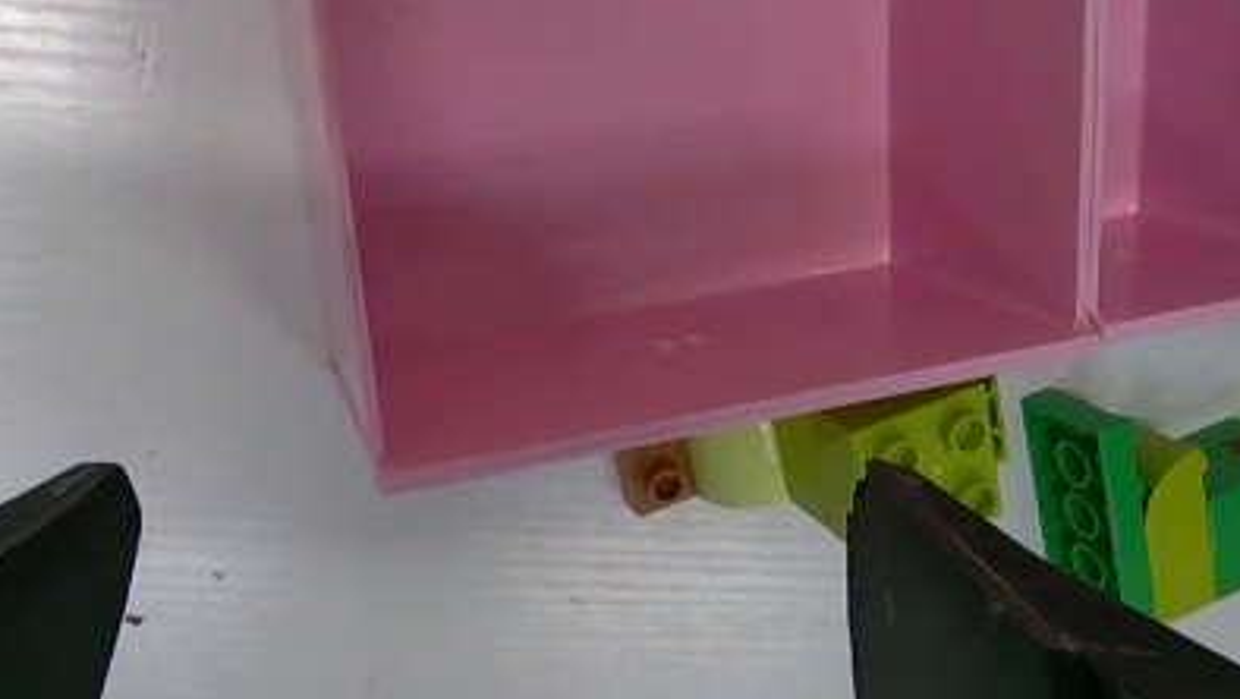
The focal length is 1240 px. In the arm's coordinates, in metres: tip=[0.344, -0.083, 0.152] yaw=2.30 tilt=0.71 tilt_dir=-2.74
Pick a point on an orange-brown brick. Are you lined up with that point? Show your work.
Orange-brown brick: pixel (659, 486)
Going straight down, the gripper lands at: (351, 370)
Error right in the picture ≈ 0.085 m
Error up in the picture ≈ -0.048 m
Picture right, in the arm's axes = (cos(yaw), sin(yaw)) = (cos(2.30), sin(2.30)) = (-0.666, 0.746)
Picture up, in the arm's axes = (-sin(yaw), cos(yaw)) = (-0.746, -0.666)
Move = error right × picture right + error up × picture up = 0.085 × (-0.666, 0.746) + (-0.048) × (-0.746, -0.666) = (-0.021, 0.095) m
Goal = tip + move = (0.344, -0.083) + (-0.021, 0.095) = (0.323, 0.012) m
Length of the move = √((-0.021)² + 0.095²) = 0.097 m
Lined up (within 0.02 m)? 0.097 ≥ 0.02, so no
